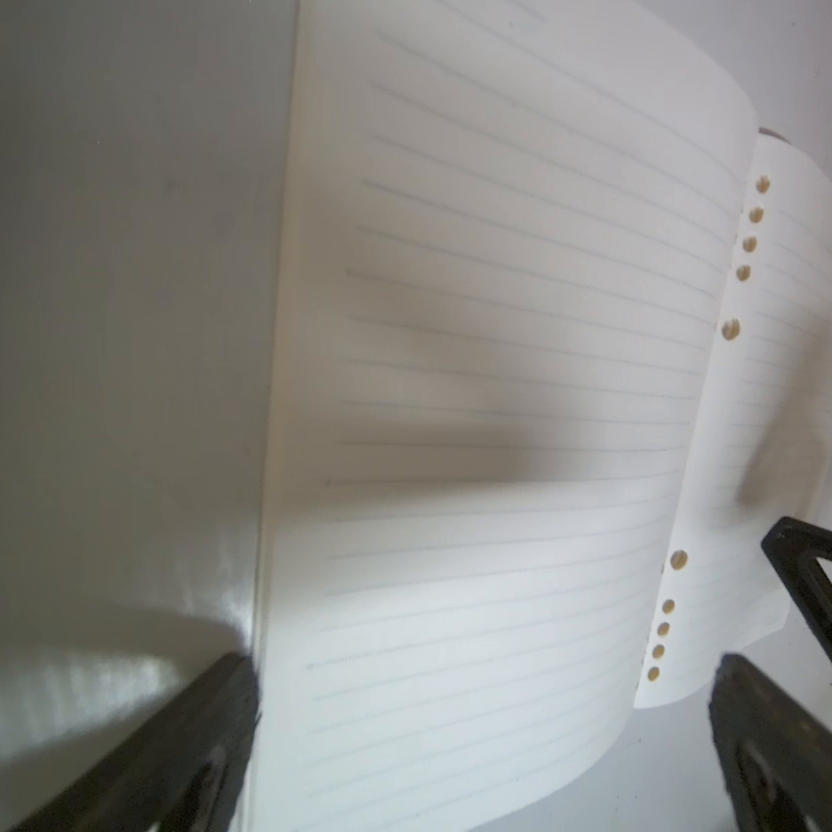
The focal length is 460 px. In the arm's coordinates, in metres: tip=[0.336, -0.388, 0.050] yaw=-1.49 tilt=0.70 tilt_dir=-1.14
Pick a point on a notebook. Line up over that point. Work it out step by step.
Notebook: at (577, 272)
Going straight down, the gripper lands at: (413, 603)
Error right in the picture ≈ 0.049 m
Error up in the picture ≈ 0.076 m
Picture right, in the arm's axes = (cos(yaw), sin(yaw)) = (cos(-1.49), sin(-1.49)) = (0.081, -0.997)
Picture up, in the arm's axes = (-sin(yaw), cos(yaw)) = (0.997, 0.081)
Move = error right × picture right + error up × picture up = 0.049 × (0.081, -0.997) + 0.076 × (0.997, 0.081) = (0.080, -0.043) m
New position = tip + move = (0.336, -0.388) + (0.080, -0.043) = (0.416, -0.431) m
Length of the move = √(0.080² + (-0.043)²) = 0.091 m
Lined up to begin with (within 0.02 m)? 0.091 ≥ 0.02, so no
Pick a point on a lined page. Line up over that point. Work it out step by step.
Lined page: at (780, 374)
Going straight down, the gripper lands at: (413, 603)
Error right in the picture ≈ 0.177 m
Error up in the picture ≈ 0.038 m
Picture right, in the arm's axes = (cos(yaw), sin(yaw)) = (cos(-1.49), sin(-1.49)) = (0.081, -0.997)
Picture up, in the arm's axes = (-sin(yaw), cos(yaw)) = (0.997, 0.081)
Move = error right × picture right + error up × picture up = 0.177 × (0.081, -0.997) + 0.038 × (0.997, 0.081) = (0.052, -0.173) m
New position = tip + move = (0.336, -0.388) + (0.052, -0.173) = (0.388, -0.561) m
Length of the move = √(0.052² + (-0.173)²) = 0.181 m
Lined up to begin with (within 0.02 m)? 0.181 ≥ 0.02, so no
